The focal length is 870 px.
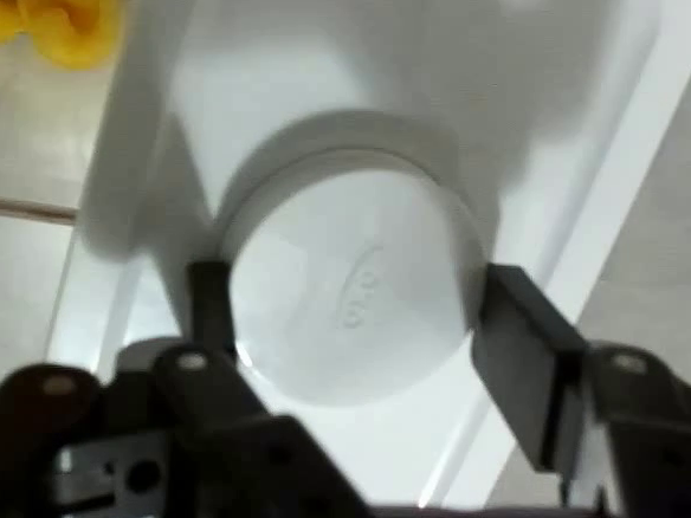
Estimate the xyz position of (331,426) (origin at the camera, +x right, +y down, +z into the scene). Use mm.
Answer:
(-3, 35, 187)

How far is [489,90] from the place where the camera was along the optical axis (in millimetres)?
163

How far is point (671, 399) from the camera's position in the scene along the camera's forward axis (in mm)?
125

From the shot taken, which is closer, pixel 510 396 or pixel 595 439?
pixel 595 439

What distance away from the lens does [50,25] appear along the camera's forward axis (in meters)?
0.285

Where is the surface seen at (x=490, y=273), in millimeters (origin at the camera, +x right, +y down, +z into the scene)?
(26, 3, 168)

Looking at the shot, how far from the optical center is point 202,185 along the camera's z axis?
15.8 centimetres

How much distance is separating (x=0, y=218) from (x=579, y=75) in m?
0.278

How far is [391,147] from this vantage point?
164 mm

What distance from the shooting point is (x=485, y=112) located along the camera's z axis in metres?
0.165

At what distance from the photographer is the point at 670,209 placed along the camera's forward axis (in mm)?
470

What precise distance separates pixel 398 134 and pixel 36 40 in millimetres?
179

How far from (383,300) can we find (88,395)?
6.8 centimetres

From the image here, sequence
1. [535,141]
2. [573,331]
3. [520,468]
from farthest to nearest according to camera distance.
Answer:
[520,468] → [535,141] → [573,331]

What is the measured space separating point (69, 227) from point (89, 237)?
23.3 cm

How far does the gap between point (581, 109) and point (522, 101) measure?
1.2cm

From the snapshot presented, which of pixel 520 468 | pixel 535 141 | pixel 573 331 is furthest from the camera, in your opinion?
pixel 520 468

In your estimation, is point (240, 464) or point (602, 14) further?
point (602, 14)

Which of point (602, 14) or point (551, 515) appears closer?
point (551, 515)

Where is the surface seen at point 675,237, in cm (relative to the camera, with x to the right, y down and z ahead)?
(16.7, -1.2, 48.0)

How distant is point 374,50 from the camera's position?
0.155m

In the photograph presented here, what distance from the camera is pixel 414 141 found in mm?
164

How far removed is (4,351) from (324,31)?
30.5cm
